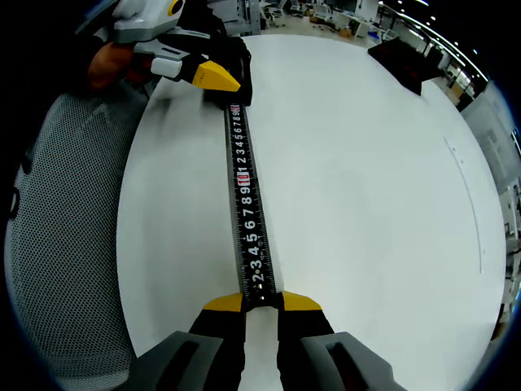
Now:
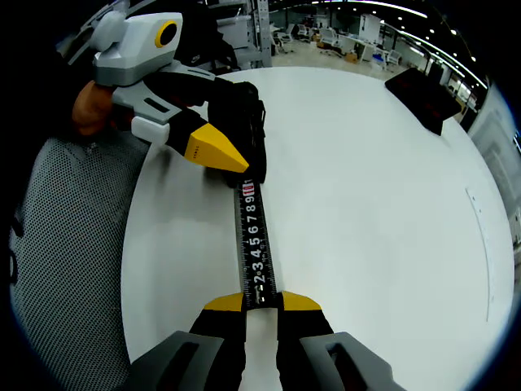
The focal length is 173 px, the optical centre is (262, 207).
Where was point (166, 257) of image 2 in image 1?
[164, 173]
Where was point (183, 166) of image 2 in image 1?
[181, 109]
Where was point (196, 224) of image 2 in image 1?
[192, 144]
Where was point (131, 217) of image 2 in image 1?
[133, 152]
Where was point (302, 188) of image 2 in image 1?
[282, 114]
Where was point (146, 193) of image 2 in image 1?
[148, 131]
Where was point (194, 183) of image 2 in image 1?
[191, 117]
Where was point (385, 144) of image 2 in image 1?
[361, 92]
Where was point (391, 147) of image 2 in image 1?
[366, 95]
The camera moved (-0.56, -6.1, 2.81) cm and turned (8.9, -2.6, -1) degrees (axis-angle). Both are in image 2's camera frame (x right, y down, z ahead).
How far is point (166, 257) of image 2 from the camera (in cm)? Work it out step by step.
In image 1: (164, 173)
Lens distortion: too large to triangulate
Depth ≈ 14.5 cm
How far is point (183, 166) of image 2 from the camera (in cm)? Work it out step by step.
In image 1: (181, 109)
Lens distortion: too large to triangulate
Depth ≈ 19.6 cm
